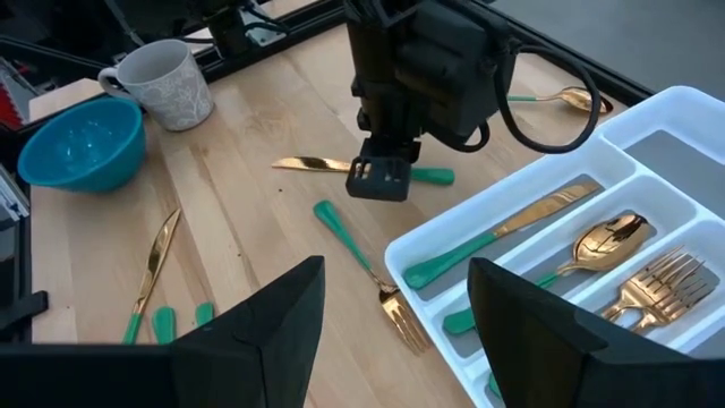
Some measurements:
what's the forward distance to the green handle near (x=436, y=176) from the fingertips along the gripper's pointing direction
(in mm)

316 millimeters

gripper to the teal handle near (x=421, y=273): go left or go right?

right

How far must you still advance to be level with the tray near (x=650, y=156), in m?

0.29 meters

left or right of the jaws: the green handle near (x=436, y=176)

right

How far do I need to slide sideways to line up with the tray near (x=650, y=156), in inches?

12 inches to the right

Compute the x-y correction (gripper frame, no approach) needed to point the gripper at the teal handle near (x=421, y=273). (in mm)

44 millimeters to the right, 127 millimeters down

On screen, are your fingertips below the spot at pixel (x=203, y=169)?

yes

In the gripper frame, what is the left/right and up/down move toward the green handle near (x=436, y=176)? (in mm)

74 millimeters to the right, 61 millimeters down

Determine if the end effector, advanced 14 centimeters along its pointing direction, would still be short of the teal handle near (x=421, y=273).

yes

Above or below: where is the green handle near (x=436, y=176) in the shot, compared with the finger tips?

above

